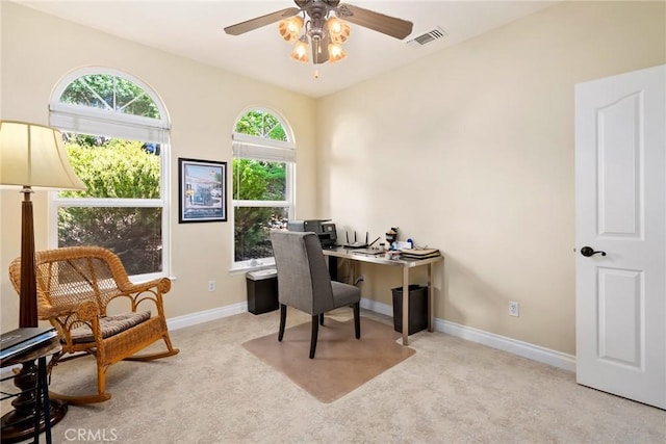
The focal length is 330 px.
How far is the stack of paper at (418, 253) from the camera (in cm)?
307.8
